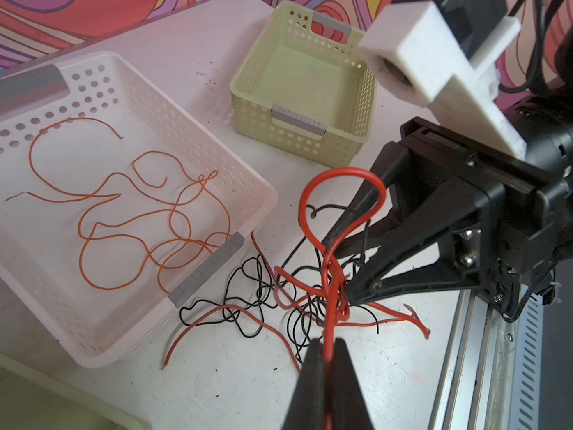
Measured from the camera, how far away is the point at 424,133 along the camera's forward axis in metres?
0.163

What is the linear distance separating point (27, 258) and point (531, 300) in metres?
0.659

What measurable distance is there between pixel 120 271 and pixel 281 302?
0.180 m

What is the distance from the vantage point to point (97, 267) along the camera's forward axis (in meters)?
0.335

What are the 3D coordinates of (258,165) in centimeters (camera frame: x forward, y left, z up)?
(43.5, 4.1, 7.2)

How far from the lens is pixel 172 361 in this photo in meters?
0.306

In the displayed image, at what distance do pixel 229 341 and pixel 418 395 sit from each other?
0.229 metres

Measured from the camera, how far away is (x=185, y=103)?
0.472m

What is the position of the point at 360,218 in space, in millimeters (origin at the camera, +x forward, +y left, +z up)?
(163, -45, -1)

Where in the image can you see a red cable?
[327,282]

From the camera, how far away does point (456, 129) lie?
0.470ft

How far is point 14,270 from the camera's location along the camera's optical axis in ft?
0.852

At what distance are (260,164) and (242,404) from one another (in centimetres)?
28.8

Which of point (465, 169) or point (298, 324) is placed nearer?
point (465, 169)

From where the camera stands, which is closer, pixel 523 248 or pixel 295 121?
pixel 523 248

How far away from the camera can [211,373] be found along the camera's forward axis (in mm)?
305

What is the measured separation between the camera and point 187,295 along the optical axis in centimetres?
26.1

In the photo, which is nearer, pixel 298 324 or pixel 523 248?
pixel 523 248
